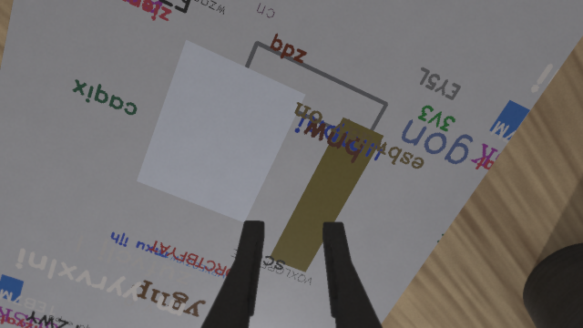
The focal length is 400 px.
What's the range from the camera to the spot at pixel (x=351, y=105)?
approximately 0.172 metres

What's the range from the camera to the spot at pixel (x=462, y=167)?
approximately 0.184 metres

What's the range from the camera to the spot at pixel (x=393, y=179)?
approximately 0.185 metres

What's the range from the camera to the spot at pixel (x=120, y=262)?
approximately 0.200 metres

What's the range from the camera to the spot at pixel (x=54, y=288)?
approximately 0.205 metres

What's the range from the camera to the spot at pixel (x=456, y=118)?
approximately 0.175 metres

